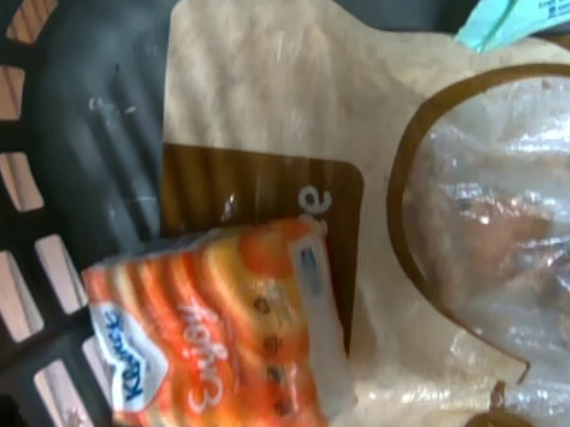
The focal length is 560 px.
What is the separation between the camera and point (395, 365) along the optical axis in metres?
0.162

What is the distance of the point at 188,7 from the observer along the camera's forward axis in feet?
0.545

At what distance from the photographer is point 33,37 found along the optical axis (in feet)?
0.565

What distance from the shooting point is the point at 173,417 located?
155 mm

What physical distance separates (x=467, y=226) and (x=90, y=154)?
0.127 meters

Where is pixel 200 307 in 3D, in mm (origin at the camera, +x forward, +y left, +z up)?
(144, 22, -24)

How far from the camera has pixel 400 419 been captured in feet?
0.551

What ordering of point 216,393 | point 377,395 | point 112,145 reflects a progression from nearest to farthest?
point 216,393, point 377,395, point 112,145

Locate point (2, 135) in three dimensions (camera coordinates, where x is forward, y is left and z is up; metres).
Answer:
(0.170, 0.087, 0.024)

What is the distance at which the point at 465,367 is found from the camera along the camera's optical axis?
162mm

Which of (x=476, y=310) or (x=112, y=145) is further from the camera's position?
(x=112, y=145)

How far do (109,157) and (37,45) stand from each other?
0.042 metres

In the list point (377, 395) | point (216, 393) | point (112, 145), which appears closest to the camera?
point (216, 393)

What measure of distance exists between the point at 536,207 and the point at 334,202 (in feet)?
0.186

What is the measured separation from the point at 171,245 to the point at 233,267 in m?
0.033

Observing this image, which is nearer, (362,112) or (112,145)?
(362,112)

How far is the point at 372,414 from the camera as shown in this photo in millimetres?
169

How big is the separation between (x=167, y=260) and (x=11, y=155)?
67 mm

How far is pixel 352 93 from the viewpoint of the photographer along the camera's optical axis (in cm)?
16.1

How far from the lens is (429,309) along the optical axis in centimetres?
16.0

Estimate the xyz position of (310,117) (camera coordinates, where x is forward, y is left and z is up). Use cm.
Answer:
(16.0, -0.7, 2.7)

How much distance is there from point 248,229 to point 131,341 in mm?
51

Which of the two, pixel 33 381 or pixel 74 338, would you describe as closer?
pixel 33 381
